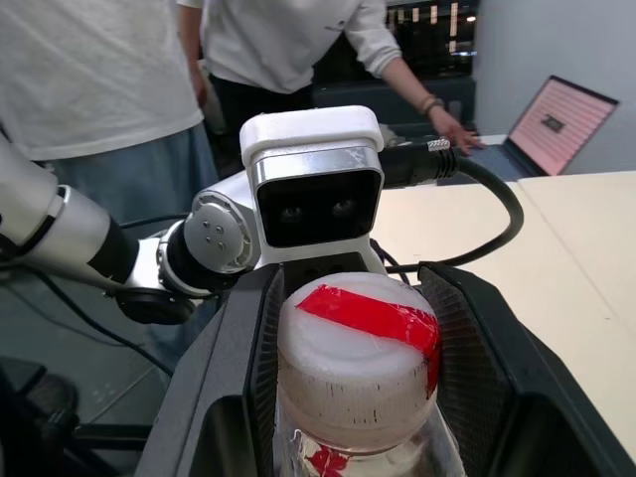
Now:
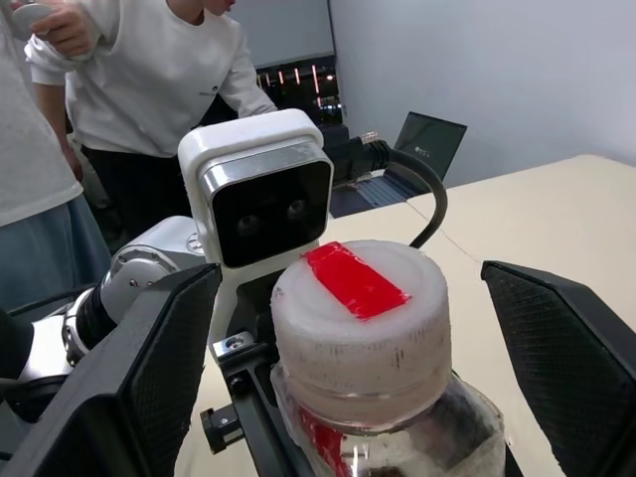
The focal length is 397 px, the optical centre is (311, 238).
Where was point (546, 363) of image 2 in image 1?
on the gripper
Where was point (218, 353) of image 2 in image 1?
hidden
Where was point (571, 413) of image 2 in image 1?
on the gripper
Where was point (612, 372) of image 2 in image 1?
on the gripper
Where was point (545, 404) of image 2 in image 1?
on the gripper
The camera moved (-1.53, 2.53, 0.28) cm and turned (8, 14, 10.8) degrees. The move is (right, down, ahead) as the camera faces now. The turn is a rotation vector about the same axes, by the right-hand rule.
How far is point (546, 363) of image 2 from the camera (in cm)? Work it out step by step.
Match in image 1: it moves with the camera, so can't triangulate
Depth ≈ 7.7 cm
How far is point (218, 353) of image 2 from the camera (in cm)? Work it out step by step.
Match in image 1: hidden, so can't triangulate
Depth ≈ 14.2 cm
